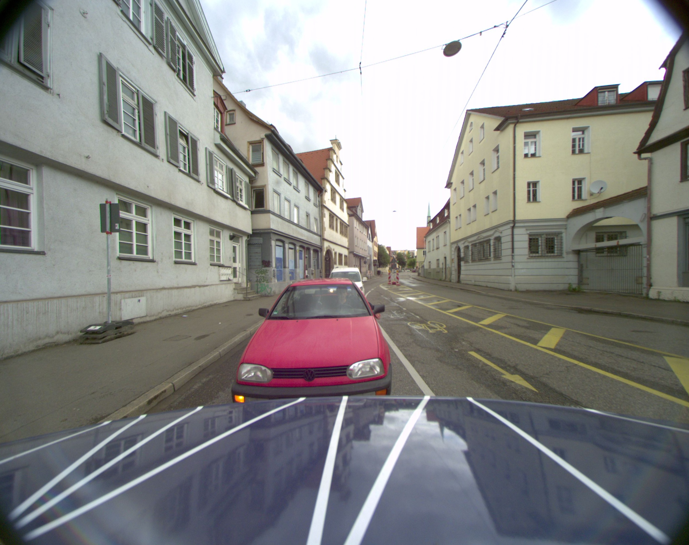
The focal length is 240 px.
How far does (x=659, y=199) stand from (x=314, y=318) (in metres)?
15.8

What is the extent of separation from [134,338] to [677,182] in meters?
19.4

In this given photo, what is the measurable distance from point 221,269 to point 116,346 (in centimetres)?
626

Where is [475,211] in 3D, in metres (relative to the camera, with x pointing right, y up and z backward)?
(11.32, 5.57, -21.08)

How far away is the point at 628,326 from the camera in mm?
6983

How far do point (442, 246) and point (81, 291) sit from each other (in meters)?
31.7

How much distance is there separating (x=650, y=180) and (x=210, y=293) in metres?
19.4

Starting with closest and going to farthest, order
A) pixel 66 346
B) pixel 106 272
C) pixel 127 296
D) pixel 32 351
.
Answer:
pixel 32 351 < pixel 66 346 < pixel 106 272 < pixel 127 296

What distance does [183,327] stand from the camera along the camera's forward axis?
272 inches

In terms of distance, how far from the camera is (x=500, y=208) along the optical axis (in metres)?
16.6

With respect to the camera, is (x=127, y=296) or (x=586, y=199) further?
(x=586, y=199)

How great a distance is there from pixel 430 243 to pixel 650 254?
28480mm

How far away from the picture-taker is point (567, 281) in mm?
15077

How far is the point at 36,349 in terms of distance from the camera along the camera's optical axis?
14.6ft

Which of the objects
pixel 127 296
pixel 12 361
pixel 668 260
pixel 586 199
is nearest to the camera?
pixel 12 361

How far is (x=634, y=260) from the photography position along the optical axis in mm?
14656

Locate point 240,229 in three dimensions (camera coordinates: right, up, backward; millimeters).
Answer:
(-5388, 2328, -12417)

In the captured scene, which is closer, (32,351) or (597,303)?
(32,351)

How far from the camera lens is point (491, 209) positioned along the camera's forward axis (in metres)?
17.9

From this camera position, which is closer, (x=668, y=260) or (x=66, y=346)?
(x=66, y=346)

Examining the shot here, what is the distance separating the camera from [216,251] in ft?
35.4

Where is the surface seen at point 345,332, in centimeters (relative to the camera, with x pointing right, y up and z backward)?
(0, -72, -303)

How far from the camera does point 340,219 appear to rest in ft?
98.0
